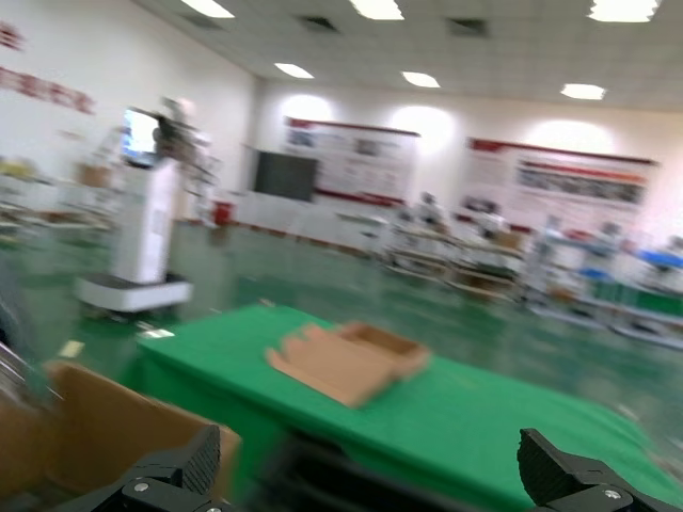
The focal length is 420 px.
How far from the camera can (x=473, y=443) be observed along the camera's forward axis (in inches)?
33.04

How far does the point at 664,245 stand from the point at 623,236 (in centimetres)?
49.8

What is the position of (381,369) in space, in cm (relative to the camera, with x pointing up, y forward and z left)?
(-27.2, 102.5, -9.2)

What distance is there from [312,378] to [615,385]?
3.542 meters

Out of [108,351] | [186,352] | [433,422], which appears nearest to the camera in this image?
[433,422]

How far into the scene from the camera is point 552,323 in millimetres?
5334

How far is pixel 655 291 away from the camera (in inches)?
205.07

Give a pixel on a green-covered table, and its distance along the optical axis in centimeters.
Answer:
(481,417), 95.7 centimeters

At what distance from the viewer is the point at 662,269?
5.301m

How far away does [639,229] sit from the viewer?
231.80 inches

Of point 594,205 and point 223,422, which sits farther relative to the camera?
point 594,205

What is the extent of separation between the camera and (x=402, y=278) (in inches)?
254.08

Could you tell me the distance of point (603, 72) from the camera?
536.7 centimetres

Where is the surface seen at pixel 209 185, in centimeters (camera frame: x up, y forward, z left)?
(55.8, 316.2, 101.5)

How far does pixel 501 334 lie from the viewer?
14.457 ft

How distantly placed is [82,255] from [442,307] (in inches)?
160.01

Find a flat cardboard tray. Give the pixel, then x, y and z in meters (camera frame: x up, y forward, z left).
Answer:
(347, 357), at (-0.255, 1.077, -0.009)

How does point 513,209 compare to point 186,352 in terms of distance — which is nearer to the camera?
point 186,352

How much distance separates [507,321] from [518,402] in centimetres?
426.2
